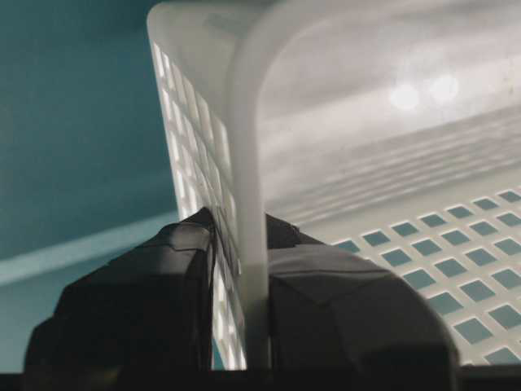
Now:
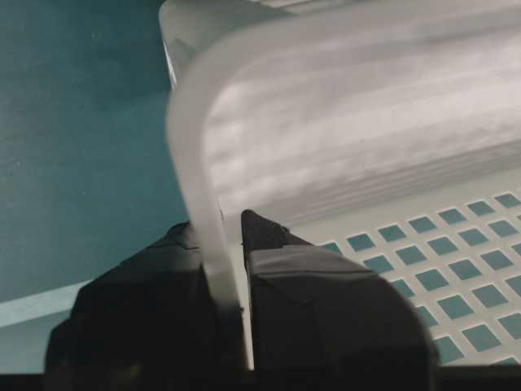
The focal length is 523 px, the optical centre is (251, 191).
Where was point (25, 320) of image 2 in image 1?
out of view
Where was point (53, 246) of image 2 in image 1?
out of view
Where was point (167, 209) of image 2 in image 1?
[91, 177]
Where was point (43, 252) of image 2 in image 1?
out of view
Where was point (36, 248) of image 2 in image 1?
out of view
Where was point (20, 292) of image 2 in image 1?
out of view
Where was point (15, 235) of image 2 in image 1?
out of view
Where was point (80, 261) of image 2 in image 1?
[16, 225]
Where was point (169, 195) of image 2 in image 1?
[93, 165]
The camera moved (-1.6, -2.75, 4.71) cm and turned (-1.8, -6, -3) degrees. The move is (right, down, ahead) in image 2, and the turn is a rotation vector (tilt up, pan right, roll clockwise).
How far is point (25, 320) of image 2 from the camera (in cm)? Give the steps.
Match in image 1: out of view, so can't triangulate
Depth by eye ≈ 24.1 cm
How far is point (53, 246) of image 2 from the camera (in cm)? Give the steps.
Match in image 1: out of view, so can't triangulate
Depth by eye ≈ 22.4 cm
